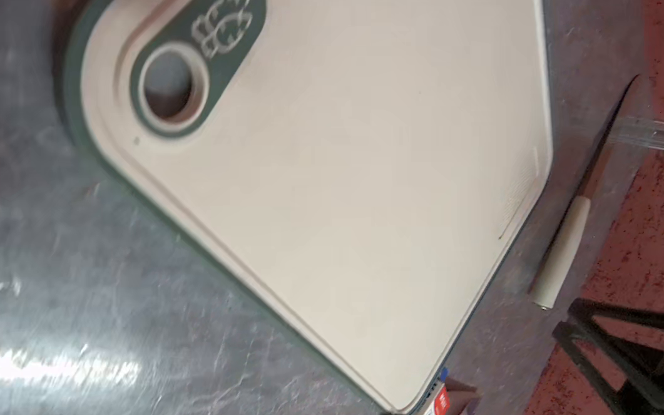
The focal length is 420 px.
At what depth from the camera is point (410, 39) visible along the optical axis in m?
0.23

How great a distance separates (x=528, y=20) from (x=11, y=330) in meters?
0.36

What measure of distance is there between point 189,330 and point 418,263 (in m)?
0.18

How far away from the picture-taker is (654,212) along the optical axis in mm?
853

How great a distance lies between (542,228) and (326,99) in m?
0.42

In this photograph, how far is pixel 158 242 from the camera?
0.16 meters

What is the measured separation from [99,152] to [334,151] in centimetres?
11.8

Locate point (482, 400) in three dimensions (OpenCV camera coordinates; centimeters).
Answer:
(17.8, 22.7, 59.9)

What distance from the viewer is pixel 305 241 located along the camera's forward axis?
0.712 ft

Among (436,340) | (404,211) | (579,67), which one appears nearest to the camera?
(404,211)

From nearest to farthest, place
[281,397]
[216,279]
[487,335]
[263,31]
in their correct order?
[263,31] < [216,279] < [281,397] < [487,335]

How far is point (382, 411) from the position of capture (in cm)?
37.3

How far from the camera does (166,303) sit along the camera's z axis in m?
0.17

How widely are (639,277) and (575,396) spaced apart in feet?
0.69

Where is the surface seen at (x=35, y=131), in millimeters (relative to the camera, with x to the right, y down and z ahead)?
(-90, -22, 111)

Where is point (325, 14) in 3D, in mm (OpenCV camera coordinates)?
(-5, -79, 186)

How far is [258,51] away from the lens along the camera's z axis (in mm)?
167

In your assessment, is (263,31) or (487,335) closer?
(263,31)

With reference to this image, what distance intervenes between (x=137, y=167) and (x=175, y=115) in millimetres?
23

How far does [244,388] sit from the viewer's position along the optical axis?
8.88 inches

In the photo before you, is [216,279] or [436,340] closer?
[216,279]

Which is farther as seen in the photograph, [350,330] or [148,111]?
[350,330]

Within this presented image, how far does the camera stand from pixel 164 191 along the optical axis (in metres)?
0.15
